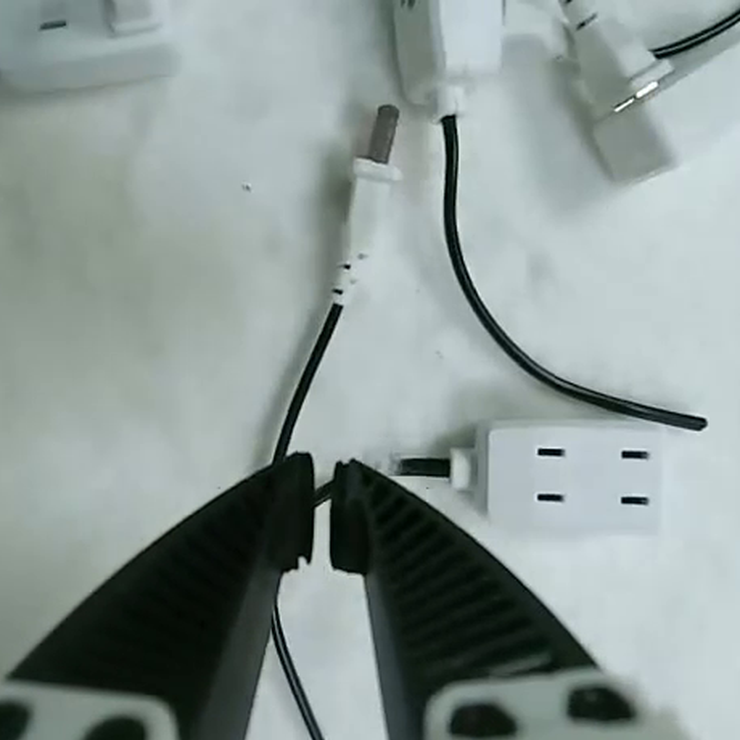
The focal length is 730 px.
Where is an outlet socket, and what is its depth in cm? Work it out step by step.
Pixel: (573, 475)
Edge pixels: (449, 479), (661, 479)
Apparent size = 661 − 449 = 212 px
Physical size ≈ 5.4 cm
Depth = focal length × physical size / apparent size = 730 × 5.4 / 212 = 18.6 cm
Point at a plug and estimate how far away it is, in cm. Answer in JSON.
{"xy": [362, 208], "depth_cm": 19.2}
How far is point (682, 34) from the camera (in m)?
0.215
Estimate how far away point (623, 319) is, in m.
0.212
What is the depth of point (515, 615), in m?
0.093
